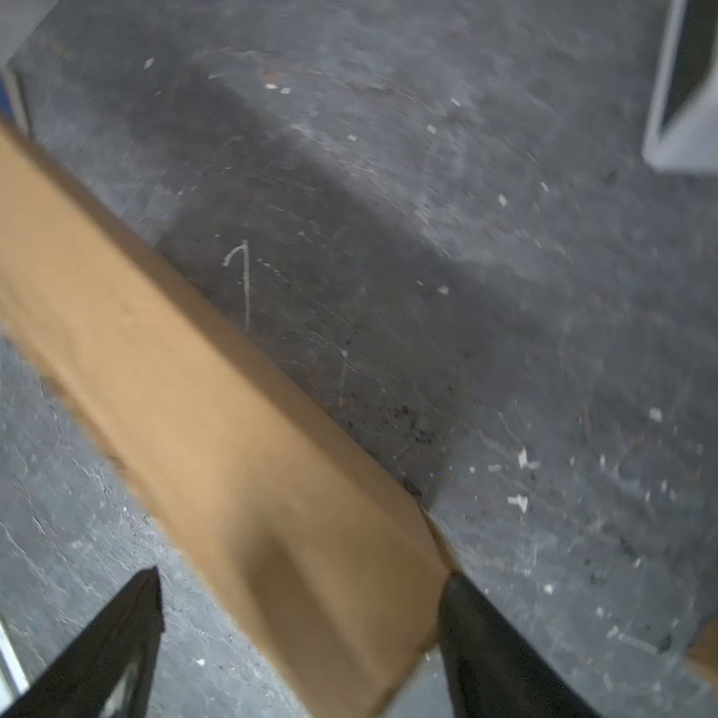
Query: if the hand moves 3.4 cm straight ahead, does it still fall short of the cardboard at pixel (311,544)
Yes or no?
Result: no
